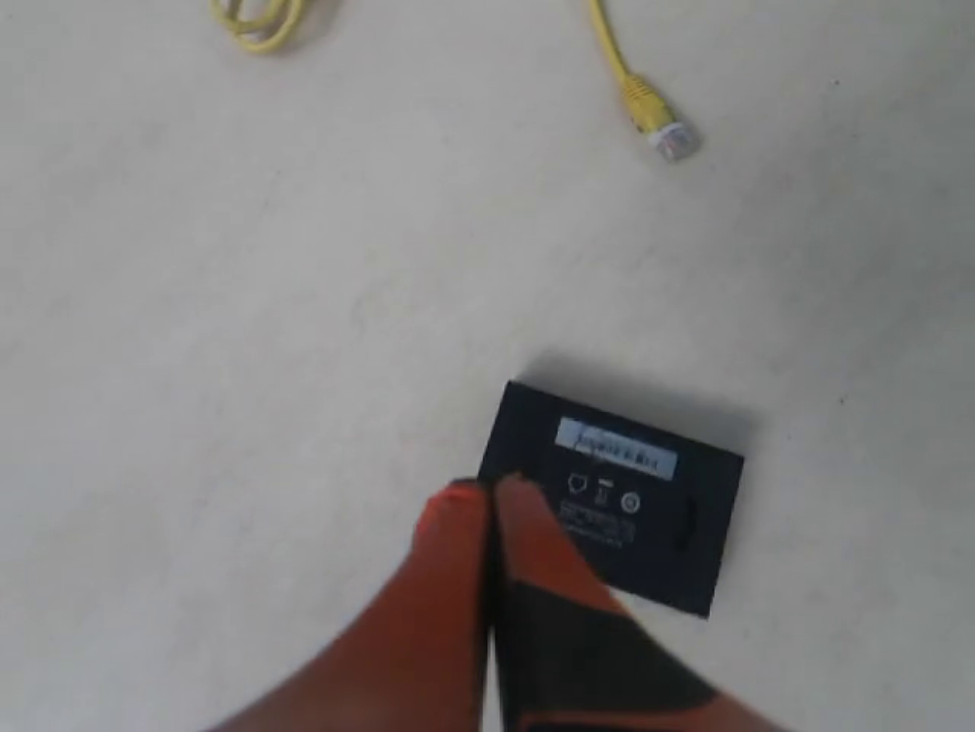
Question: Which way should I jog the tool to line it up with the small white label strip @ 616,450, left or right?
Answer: Right

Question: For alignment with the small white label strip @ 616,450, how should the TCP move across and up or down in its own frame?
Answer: Right: 42 mm, down: 53 mm

